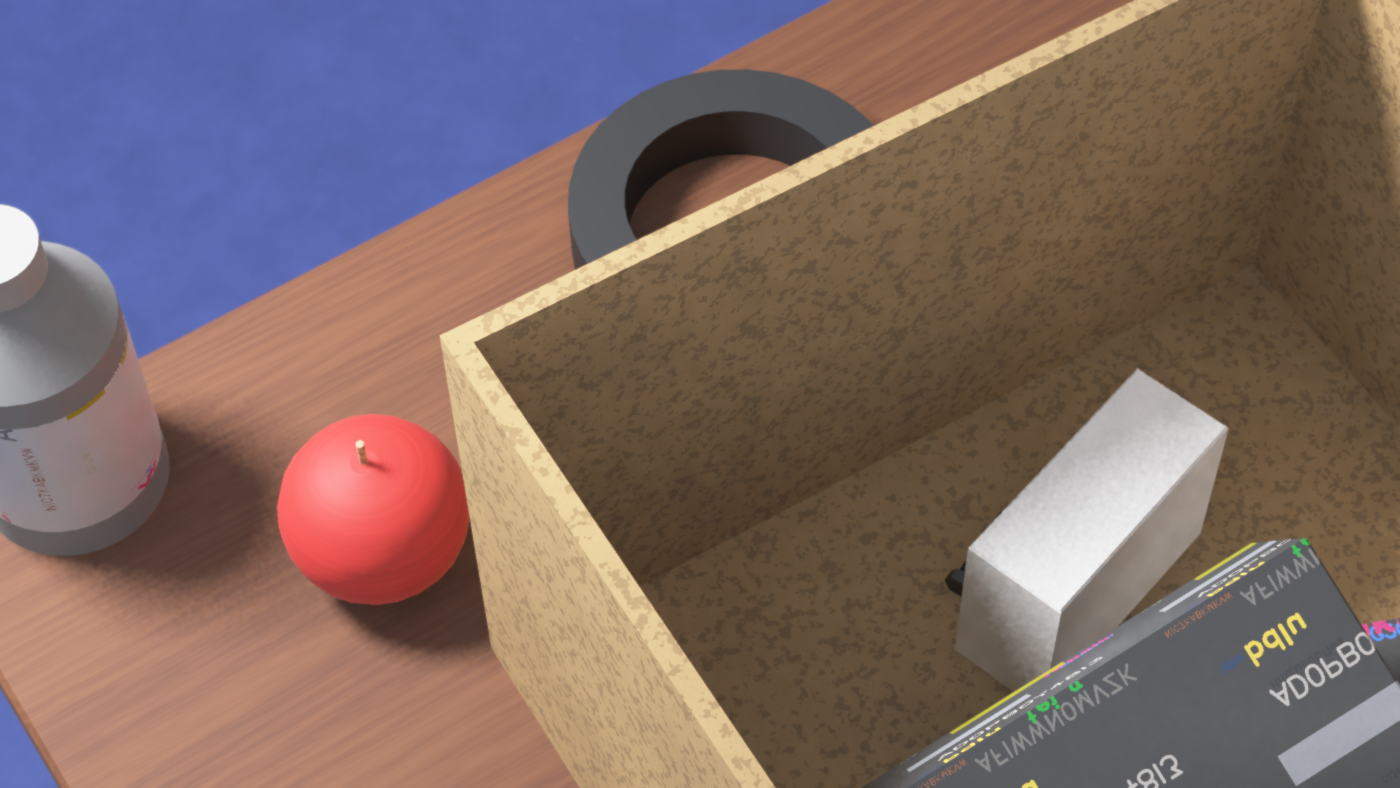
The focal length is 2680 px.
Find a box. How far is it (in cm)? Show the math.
Position in the image: (1089, 533)
Endpoints: (973, 661), (1205, 413)
Span in the image = sqrt((1205 - 973)**2 + (661 - 413)**2) = 340 px
Physical span ~ 10.4 cm
Distance from the camera = focal length * physical span / span in the image = 2680 * 10.4 / 340 = 82.0 cm
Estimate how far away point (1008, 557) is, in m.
0.783
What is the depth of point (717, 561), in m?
0.856
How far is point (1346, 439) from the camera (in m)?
0.878
